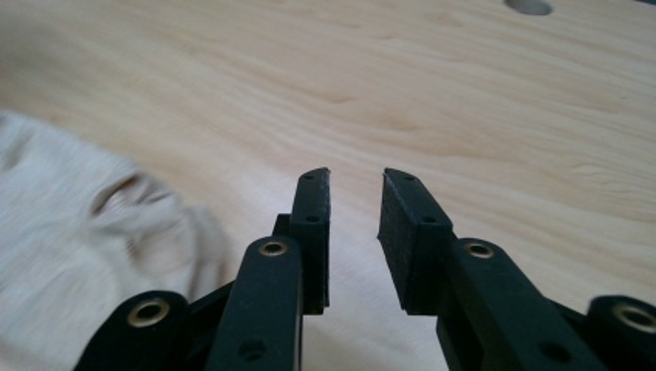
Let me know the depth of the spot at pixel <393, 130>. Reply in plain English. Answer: It's 21.8 centimeters away.
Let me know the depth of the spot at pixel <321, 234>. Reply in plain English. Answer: It's 7.4 centimeters away.
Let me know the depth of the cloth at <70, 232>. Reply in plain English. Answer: It's 15.6 centimeters away.
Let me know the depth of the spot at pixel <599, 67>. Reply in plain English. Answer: It's 27.9 centimeters away.
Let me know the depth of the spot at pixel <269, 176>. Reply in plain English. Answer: It's 18.9 centimeters away.
